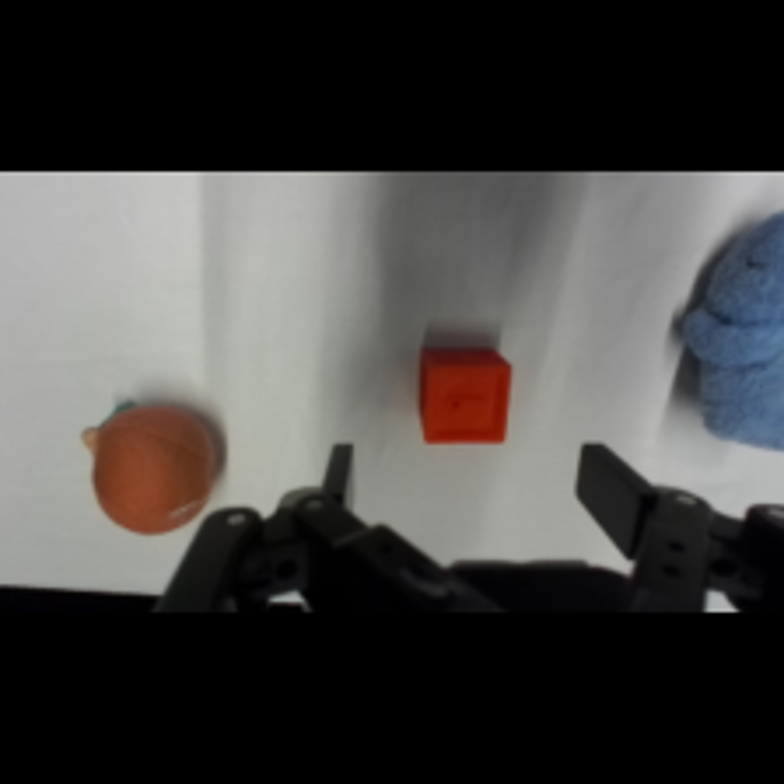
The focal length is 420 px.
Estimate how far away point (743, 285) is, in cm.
26.8
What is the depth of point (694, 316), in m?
0.296
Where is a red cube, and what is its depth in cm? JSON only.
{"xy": [467, 393], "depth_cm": 28.5}
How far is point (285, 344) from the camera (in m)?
0.327
